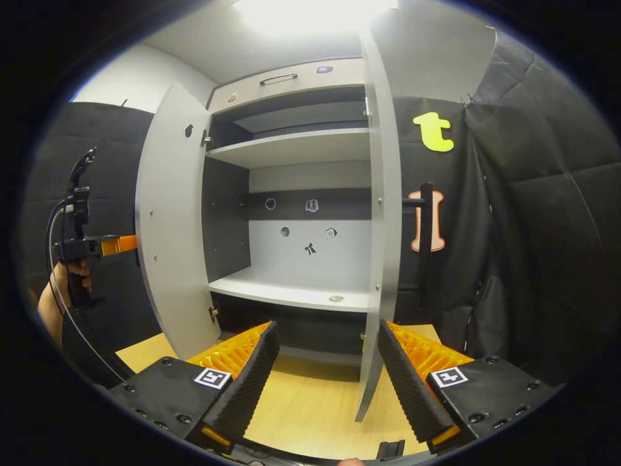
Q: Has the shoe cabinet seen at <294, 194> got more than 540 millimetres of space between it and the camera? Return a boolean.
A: True
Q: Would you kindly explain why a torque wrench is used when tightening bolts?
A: It lets you tighten a bolt to a set torque, so it is neither too loose nor overtightened.
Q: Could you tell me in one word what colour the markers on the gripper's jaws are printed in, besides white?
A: Black
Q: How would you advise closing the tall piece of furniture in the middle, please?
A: Push its doors shut gently
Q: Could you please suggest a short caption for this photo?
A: Open cabinet facing a robotic gripper
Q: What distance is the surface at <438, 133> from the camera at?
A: 813 millimetres
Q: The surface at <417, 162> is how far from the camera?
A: 875 millimetres
